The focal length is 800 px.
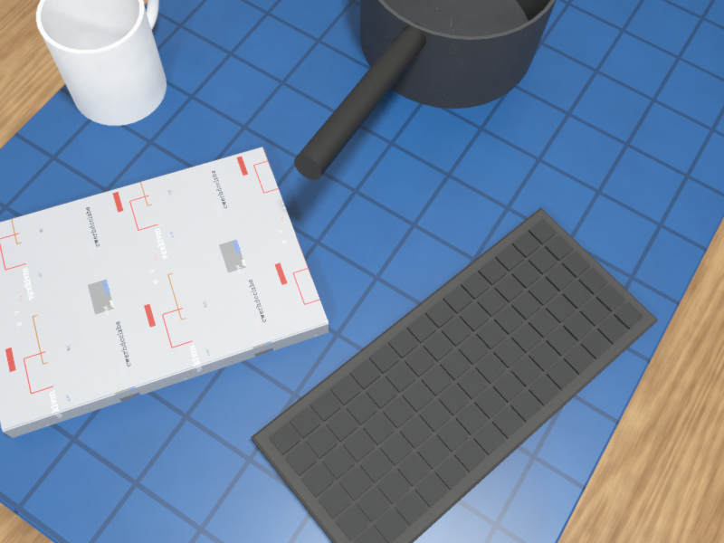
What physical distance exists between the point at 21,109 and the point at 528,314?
4.477 feet

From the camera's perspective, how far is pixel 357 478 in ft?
1.850

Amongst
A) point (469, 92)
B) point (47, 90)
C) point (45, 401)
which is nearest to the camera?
point (45, 401)

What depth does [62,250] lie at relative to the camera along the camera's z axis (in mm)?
625

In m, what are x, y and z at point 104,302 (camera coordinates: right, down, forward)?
(-0.196, 0.024, 0.608)

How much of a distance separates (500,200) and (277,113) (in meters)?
0.211

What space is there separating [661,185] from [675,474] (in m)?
0.856

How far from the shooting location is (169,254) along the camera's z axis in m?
0.626

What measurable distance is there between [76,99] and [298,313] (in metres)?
0.274

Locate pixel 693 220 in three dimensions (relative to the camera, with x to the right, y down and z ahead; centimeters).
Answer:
(28.2, -4.4, 67.9)

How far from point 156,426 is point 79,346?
83 millimetres

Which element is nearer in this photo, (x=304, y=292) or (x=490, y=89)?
(x=304, y=292)

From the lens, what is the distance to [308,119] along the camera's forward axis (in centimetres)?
70.8

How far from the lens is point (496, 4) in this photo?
764 mm

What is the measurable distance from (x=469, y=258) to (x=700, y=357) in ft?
3.240

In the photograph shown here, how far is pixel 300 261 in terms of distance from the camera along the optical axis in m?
0.628

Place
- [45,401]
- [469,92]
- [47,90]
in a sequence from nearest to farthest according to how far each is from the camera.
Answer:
[45,401], [469,92], [47,90]

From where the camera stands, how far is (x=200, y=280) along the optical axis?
0.618 meters

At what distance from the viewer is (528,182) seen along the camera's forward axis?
68.9 centimetres

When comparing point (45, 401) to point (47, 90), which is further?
point (47, 90)

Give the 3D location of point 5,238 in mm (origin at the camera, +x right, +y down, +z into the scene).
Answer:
(-280, -26, 627)

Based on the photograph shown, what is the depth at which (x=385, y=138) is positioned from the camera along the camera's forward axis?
27.66 inches

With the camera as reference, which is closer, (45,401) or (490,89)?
(45,401)
